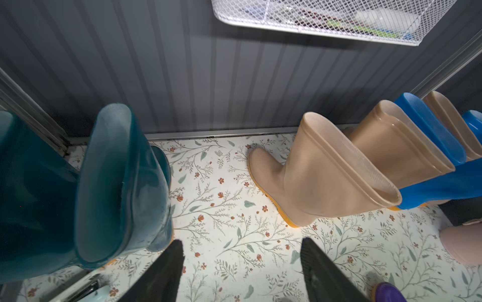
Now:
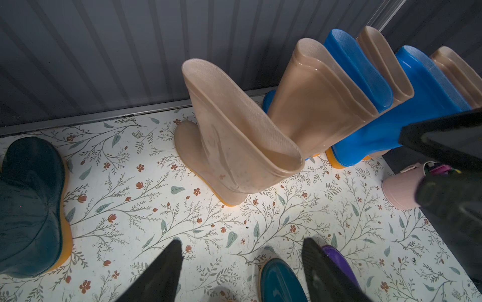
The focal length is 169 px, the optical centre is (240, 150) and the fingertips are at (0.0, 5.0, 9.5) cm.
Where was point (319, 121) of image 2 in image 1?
[393, 167]
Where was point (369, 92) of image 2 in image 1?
[444, 148]
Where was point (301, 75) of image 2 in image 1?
[379, 128]
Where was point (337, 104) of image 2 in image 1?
[413, 155]
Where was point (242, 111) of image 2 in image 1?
[343, 153]
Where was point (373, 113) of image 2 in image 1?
[450, 166]
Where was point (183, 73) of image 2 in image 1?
[303, 121]
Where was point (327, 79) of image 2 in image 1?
[403, 133]
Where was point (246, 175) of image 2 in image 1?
[339, 200]
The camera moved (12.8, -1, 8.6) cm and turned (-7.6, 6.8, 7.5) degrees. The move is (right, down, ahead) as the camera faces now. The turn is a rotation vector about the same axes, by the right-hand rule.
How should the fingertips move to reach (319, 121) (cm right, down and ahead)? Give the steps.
Same point in image 1: (393, 167)
Lens distortion: small
Without the rotation = (393, 167) rotated by (7.6, -6.8, -7.5) degrees = (360, 127)
Shift in x = 360 − 319 = 41 px
Pixels from centre = 360 − 240 = 120 px
Depth = (focal length × move right − pixels from centre × move ahead) ÷ shift = (169 × 12.8 − 120 × 8.6) ÷ 41 = (2163.2 − 1032) ÷ 41 = 1131.2 ÷ 41 = 27.6 cm
Right of the camera ≈ 12.9 cm
Down from the camera ≈ -4.4 cm
Offset = (right, down, depth) − fingertips = (12.9, -4.4, 27.6) − (0.0, 5.0, 9.5) = (12.9, -9.4, 18.1) cm
Between the fingers? no
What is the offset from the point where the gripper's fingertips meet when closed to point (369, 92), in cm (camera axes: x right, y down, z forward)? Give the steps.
Same point in image 1: (444, 148)
Lens distortion: small
Without the rotation = (444, 148) rotated by (7.6, -6.8, -7.5) degrees = (401, 104)
Shift in x = 401 − 369 = 32 px
Pixels from centre = 401 − 240 = 161 px
Depth = (focal length × move right − pixels from centre × move ahead) ÷ shift = (169 × 12.8 − 161 × 8.6) ÷ 32 = (2163.2 − 1384.6) ÷ 32 = 778.6 ÷ 32 = 24.3 cm
Right of the camera ≈ 18.6 cm
Down from the camera ≈ -7.8 cm
Offset = (right, down, depth) − fingertips = (18.6, -7.8, 24.3) − (0.0, 5.0, 9.5) = (18.6, -12.8, 14.8) cm
Between the fingers? no
